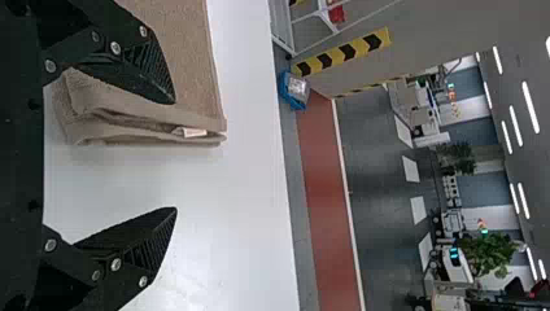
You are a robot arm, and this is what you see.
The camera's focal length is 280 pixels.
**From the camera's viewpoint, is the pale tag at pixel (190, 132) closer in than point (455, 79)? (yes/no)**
Yes

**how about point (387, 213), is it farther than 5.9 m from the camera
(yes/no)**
No

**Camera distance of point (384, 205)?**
426.6 cm

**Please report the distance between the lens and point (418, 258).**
547.9 cm

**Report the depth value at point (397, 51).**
213.4 cm

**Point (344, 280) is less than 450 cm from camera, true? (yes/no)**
Yes

